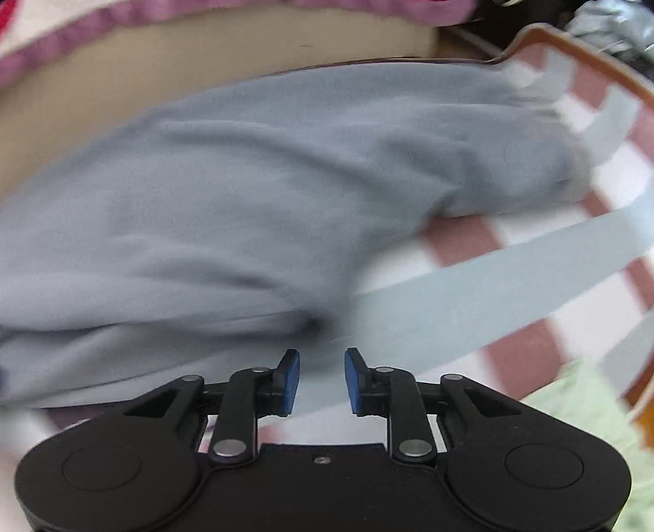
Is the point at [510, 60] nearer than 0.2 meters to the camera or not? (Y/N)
N
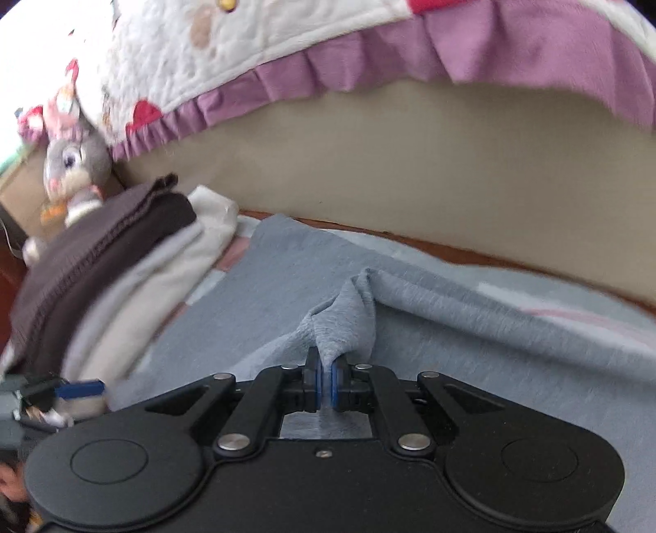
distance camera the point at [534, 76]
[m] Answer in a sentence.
Along the camera's viewing axis, the point at [534, 76] is 0.119 meters out.
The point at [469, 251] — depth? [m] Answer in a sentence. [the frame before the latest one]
The distance from the camera to the point at [469, 251] is 0.208 meters.
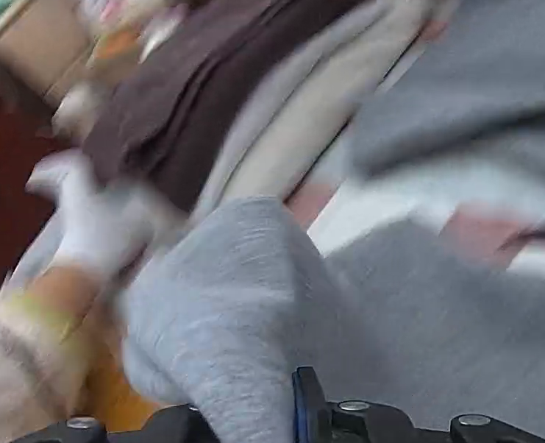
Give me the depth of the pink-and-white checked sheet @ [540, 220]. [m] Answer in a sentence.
The pink-and-white checked sheet @ [540, 220] is at a depth of 0.291 meters.
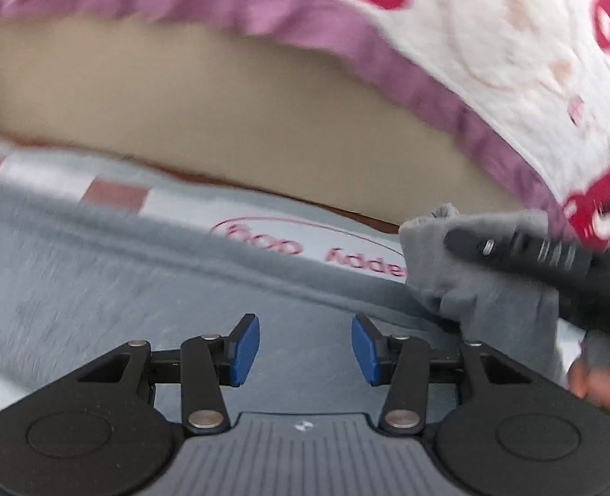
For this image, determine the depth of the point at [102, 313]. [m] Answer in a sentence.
In camera coordinates, the point at [102, 313] has a depth of 0.191 meters.
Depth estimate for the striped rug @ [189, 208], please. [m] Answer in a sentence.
The striped rug @ [189, 208] lies at roughly 0.303 meters from the camera.
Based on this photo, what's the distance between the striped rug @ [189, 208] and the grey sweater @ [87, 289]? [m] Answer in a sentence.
The distance of the striped rug @ [189, 208] from the grey sweater @ [87, 289] is about 0.132 meters.
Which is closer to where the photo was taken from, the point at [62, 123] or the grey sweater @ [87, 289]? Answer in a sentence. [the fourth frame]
The nearer to the camera, of the point at [62, 123] and the grey sweater @ [87, 289], is the grey sweater @ [87, 289].
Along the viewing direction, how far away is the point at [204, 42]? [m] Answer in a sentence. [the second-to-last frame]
The camera depth at the point at [204, 42] is 0.531 meters.
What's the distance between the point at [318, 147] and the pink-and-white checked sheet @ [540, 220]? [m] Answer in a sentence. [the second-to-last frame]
Between the point at [318, 147] and the pink-and-white checked sheet @ [540, 220], the distance is 0.259 meters.
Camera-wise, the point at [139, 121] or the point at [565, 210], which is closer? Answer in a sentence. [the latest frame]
Depth-wise, of the point at [139, 121] and the point at [565, 210], the nearer is the point at [139, 121].
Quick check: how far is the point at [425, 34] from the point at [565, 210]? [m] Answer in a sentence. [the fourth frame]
The distance of the point at [425, 34] from the point at [565, 210] is about 0.365 meters.
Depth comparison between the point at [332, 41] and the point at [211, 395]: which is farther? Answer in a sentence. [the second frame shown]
Of the point at [332, 41] and the point at [211, 395], the more distant from the viewpoint is the point at [332, 41].
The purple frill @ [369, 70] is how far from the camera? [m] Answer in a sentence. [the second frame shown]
The z-distance from the camera to the purple frill @ [369, 70] is 0.189 meters.
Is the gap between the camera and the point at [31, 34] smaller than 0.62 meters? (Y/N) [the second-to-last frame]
N
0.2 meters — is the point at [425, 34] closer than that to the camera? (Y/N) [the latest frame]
N
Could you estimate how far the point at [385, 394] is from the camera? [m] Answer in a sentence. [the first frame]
Relative to the camera, the point at [385, 394] sits at a depth of 0.088 meters.
